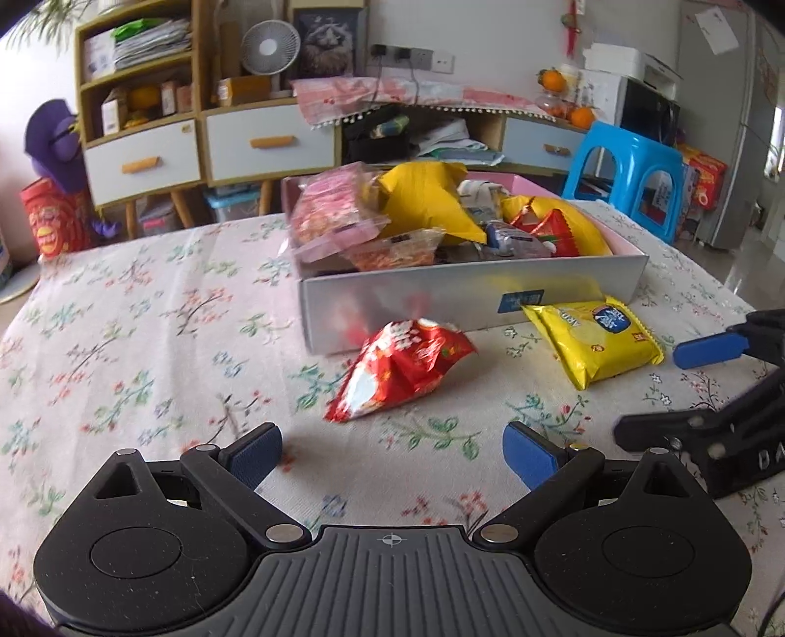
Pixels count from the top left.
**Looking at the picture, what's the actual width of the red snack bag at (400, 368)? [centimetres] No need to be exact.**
3 centimetres

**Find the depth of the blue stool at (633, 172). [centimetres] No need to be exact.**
82 centimetres

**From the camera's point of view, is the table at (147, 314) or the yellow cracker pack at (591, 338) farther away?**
the table

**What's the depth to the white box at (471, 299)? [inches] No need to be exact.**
8 inches

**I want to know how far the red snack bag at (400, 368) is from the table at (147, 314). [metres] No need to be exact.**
0.19 metres

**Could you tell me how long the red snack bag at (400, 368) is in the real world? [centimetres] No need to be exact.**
7 centimetres

